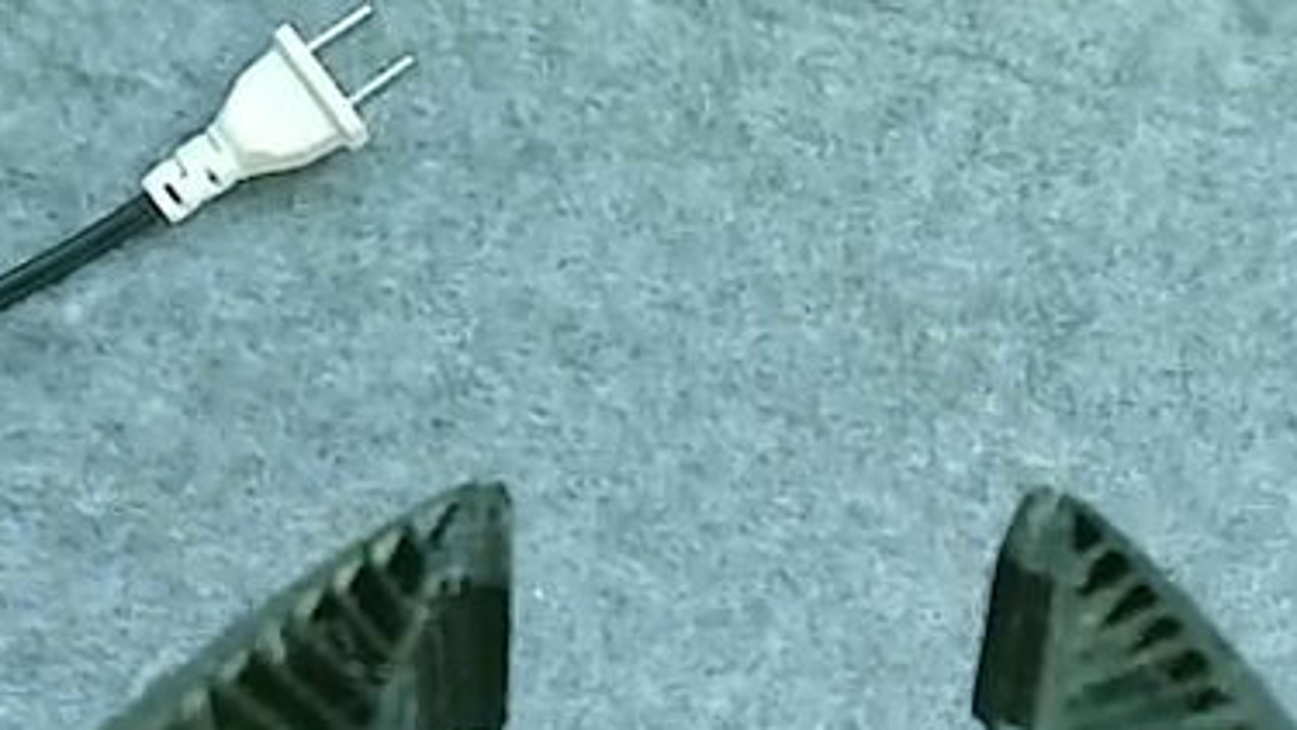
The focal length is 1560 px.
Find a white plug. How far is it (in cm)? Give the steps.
Location: (288, 112)
Edge pixels: (237, 84), (319, 159)
Apparent size = sqrt((319 - 237)^2 + (159 - 84)^2) = 111 px
Real size: about 1.9 cm
Distance from the camera = focal length * real size / apparent size = 1560 * 1.9 / 111 = 26.7 cm
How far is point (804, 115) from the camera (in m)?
0.317
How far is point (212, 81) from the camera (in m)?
0.284
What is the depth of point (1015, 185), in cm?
32.9
